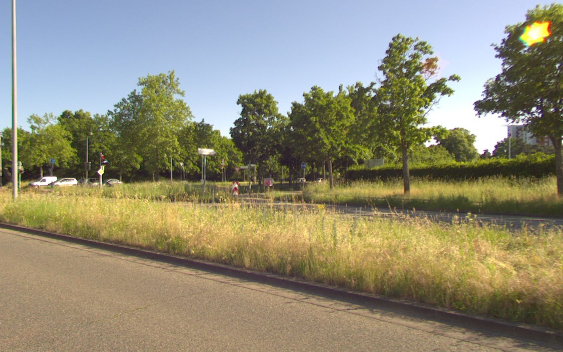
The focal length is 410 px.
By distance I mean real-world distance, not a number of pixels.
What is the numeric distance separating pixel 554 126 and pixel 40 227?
2446 cm

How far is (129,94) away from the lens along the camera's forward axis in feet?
150

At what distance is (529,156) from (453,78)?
11340mm

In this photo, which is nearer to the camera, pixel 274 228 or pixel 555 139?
pixel 274 228

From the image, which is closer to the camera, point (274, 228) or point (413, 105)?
point (274, 228)

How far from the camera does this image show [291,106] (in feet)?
123

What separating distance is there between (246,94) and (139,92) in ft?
40.8

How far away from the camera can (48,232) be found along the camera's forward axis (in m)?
10.1

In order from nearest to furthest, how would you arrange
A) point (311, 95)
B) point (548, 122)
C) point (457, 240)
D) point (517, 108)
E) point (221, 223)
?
1. point (457, 240)
2. point (221, 223)
3. point (517, 108)
4. point (548, 122)
5. point (311, 95)

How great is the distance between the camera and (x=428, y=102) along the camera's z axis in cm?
2650

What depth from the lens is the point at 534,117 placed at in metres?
25.1

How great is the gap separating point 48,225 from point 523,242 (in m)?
10.9

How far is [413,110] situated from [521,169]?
46.4 ft

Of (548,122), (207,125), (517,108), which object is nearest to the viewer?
(517,108)

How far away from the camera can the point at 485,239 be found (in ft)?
22.0

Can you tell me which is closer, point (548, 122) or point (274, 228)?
point (274, 228)

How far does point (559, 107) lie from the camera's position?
2324 cm

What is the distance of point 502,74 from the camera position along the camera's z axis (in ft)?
72.8

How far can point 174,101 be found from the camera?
147 feet

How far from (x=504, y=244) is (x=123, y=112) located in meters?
44.0

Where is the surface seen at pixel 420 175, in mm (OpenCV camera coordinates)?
(12778, -98, 39145)

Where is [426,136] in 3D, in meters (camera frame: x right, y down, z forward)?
(9.19, -2.49, 27.05)

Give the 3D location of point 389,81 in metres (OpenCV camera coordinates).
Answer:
(7.30, -6.30, 28.71)
